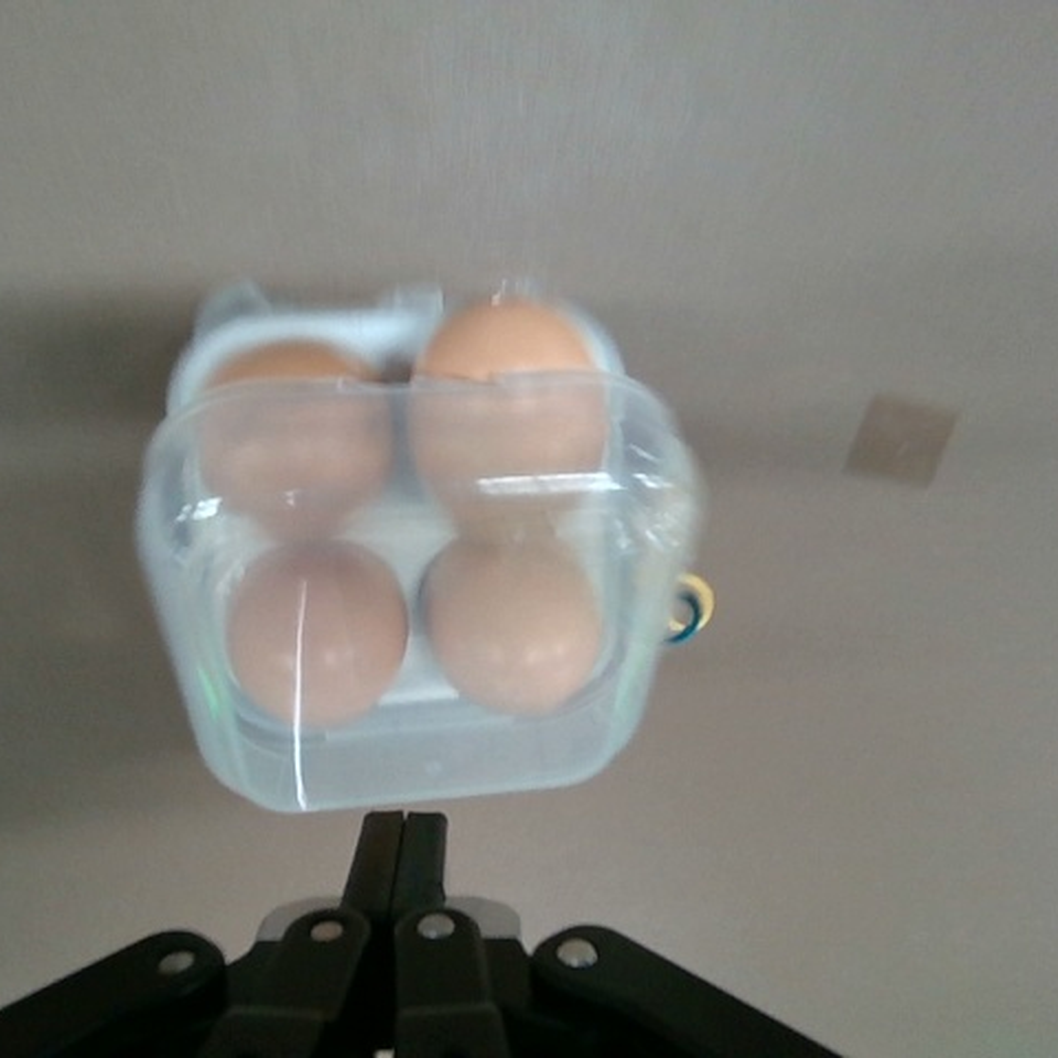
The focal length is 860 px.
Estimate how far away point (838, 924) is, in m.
0.318
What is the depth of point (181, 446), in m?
0.180
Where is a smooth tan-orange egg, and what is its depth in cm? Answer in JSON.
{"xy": [298, 452], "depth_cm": 17.0}
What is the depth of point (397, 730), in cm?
21.0
